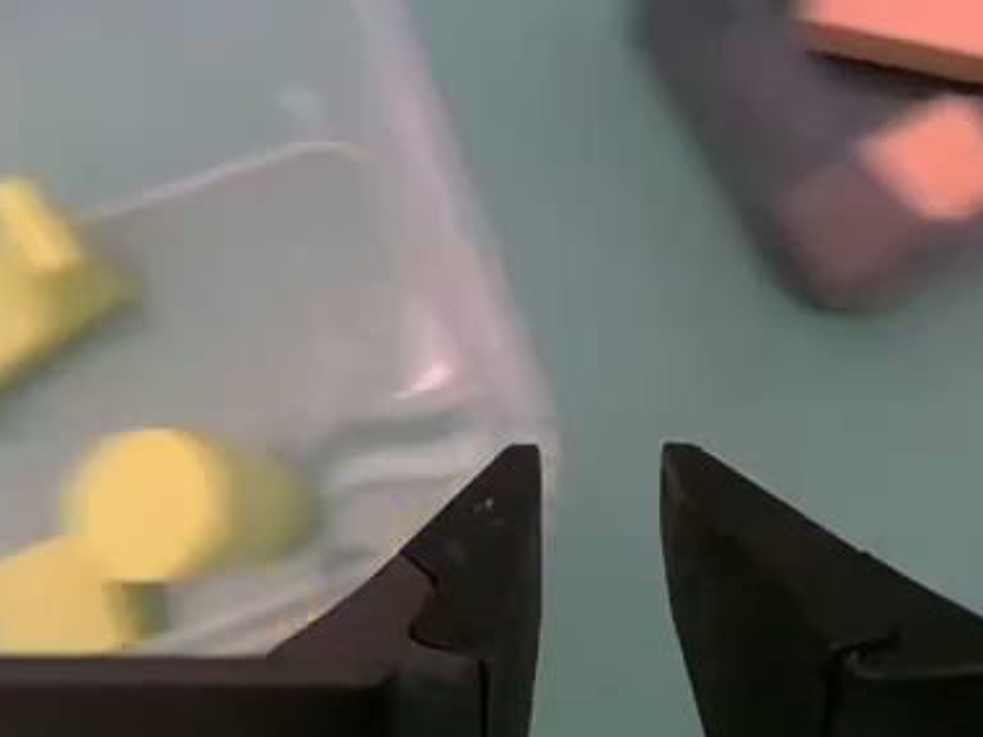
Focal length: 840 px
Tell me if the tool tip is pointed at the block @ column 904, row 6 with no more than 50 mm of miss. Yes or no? No
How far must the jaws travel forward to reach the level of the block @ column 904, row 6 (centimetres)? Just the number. 15.4
